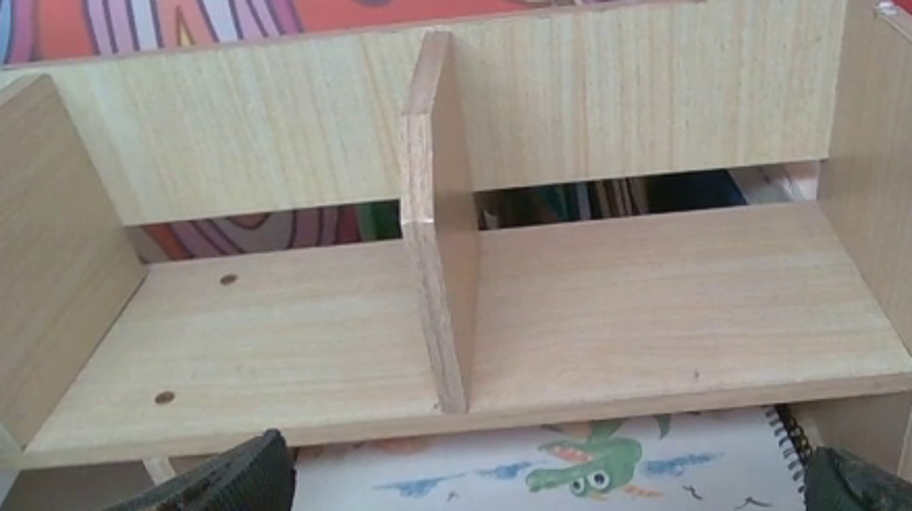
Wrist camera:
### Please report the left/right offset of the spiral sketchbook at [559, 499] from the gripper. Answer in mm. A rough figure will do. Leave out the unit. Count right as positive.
2

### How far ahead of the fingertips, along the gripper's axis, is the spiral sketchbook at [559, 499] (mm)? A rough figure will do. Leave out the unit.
141

